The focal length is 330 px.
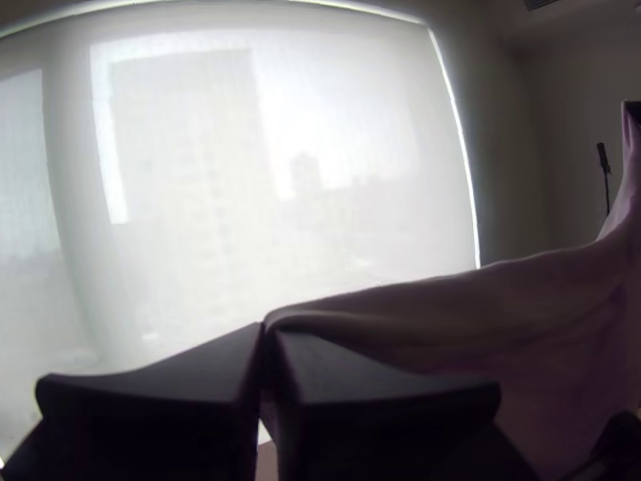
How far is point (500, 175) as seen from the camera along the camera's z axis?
4.518 ft

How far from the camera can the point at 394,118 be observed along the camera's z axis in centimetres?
104.7

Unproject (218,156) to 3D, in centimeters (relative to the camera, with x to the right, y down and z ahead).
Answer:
(-25.0, -21.2, 77.8)

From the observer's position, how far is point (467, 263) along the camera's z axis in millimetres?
1254

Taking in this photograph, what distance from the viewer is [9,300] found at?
0.521 metres

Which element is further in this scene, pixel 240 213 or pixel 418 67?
pixel 418 67

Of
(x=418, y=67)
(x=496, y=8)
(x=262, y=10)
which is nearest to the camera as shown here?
(x=262, y=10)

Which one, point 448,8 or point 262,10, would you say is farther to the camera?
point 448,8

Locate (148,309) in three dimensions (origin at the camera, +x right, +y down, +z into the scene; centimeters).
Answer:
(-40.7, 16.8, 70.2)

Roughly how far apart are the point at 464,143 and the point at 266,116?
0.848 metres

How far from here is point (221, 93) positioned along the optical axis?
0.773 metres

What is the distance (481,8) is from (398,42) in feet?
3.012

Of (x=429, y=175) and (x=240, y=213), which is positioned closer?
(x=240, y=213)

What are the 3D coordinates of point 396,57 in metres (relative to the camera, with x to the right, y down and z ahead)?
(0.302, -0.660, 1.057)

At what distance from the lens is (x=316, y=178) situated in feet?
2.984

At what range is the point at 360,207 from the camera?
3.226 ft

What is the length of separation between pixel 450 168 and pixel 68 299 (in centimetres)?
130.5

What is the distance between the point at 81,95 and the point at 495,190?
1579 millimetres

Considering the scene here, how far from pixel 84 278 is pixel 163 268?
200 mm

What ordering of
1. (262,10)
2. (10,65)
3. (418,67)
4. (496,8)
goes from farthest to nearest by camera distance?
(496,8)
(418,67)
(262,10)
(10,65)

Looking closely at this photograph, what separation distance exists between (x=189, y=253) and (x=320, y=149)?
46.0 centimetres

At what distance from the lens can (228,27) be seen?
0.772 meters

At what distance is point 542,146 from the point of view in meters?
1.654
